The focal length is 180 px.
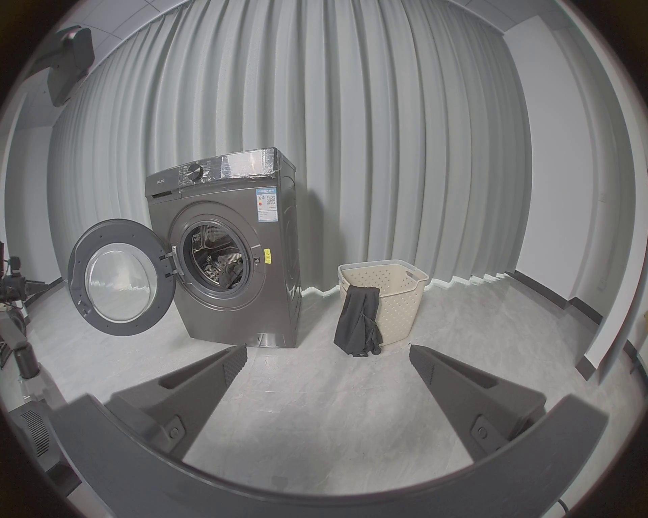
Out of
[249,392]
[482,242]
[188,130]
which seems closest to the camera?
[249,392]

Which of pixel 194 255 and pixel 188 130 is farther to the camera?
pixel 188 130

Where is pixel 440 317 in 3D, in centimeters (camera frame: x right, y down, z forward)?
(73.1, 37.1, 95.0)

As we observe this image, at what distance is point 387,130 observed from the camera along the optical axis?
898mm

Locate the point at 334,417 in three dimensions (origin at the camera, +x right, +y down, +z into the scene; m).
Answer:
(0.035, 0.554, 0.476)

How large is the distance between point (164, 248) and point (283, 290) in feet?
1.717

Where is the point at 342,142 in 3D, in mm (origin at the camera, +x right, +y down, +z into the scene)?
(108, -735, 981)

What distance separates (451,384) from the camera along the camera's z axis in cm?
5.8

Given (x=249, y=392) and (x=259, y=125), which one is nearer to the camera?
(x=249, y=392)

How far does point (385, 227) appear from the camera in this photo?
1122mm

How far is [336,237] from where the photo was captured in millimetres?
1186

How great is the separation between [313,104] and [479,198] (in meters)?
1.370

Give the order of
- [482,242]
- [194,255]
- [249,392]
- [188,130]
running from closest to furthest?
1. [249,392]
2. [194,255]
3. [188,130]
4. [482,242]

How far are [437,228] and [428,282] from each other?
0.445 meters

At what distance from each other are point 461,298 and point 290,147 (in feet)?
5.180

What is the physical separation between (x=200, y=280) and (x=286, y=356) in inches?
20.67

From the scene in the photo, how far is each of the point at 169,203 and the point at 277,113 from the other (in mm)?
828

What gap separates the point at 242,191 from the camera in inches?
20.53

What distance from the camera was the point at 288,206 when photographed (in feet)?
2.253

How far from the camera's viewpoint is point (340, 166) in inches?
40.88

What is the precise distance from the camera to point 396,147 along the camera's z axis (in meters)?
0.941

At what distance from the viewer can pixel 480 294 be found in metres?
1.137
